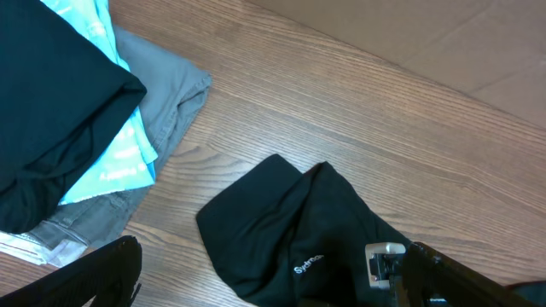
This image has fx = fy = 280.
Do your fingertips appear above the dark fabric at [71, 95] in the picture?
no

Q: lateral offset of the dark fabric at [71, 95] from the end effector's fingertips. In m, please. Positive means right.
-0.185

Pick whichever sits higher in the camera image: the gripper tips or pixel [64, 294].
the gripper tips

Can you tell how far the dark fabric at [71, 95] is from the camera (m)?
0.250

